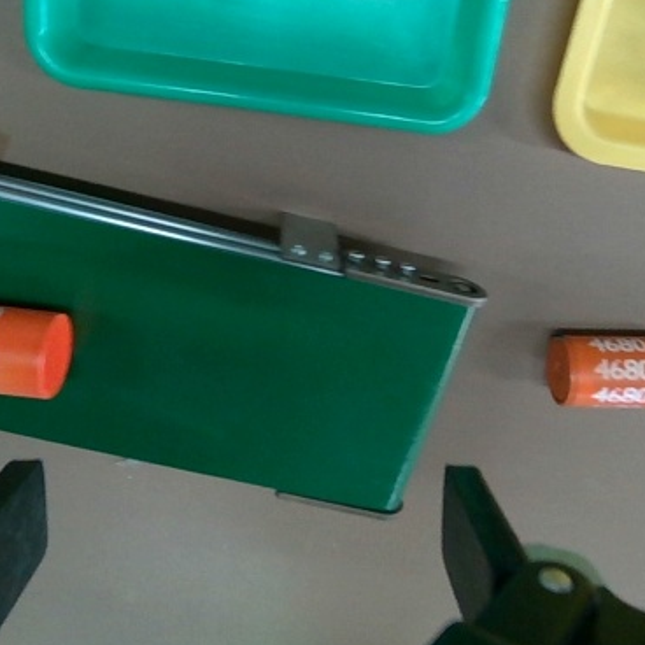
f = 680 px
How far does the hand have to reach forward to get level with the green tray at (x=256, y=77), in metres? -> Around 0.235 metres to go.
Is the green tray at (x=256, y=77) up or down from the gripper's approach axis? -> In the tool frame, pointing straight at the green tray at (x=256, y=77) requires the gripper to move up.
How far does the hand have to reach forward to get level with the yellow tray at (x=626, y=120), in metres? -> Around 0.240 metres to go.
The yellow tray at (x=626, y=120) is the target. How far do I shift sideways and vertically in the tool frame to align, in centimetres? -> The gripper should go 20.6 centimetres to the right and 10.0 centimetres up.
